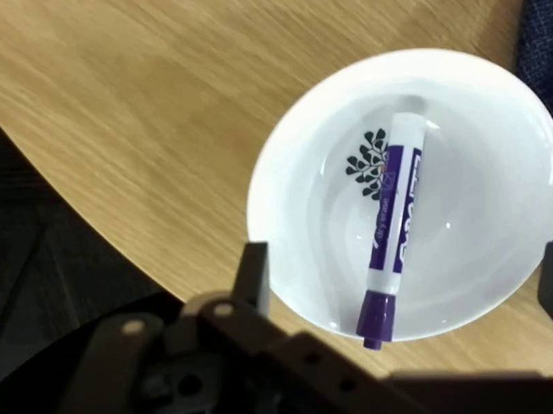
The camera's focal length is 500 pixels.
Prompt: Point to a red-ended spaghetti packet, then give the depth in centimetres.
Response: not in the image

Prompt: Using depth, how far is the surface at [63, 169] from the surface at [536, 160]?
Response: 24.2 centimetres

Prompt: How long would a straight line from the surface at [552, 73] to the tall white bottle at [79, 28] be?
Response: not in this picture

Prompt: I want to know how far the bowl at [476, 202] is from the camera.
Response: 26.3 centimetres

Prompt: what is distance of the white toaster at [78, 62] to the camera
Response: no white toaster visible

